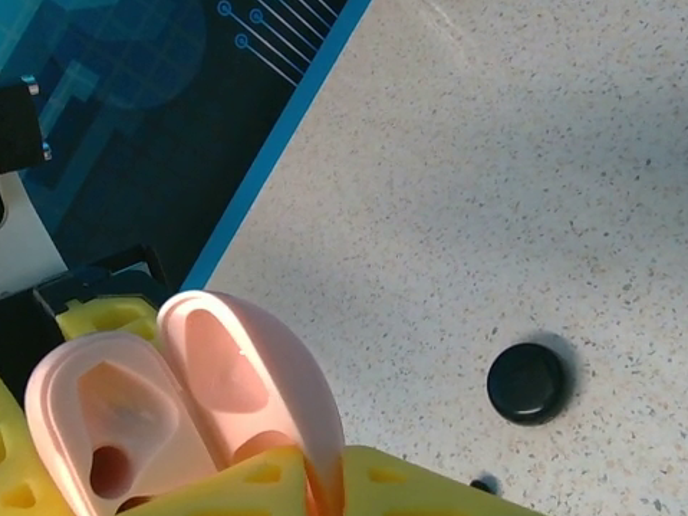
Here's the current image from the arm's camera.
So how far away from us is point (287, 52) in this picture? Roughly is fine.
0.75 metres
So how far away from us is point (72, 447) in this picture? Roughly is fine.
0.08 metres
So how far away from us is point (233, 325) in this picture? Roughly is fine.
0.08 metres
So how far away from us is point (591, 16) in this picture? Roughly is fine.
0.44 metres
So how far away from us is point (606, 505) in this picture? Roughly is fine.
0.29 metres
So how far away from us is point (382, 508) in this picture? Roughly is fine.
0.07 metres
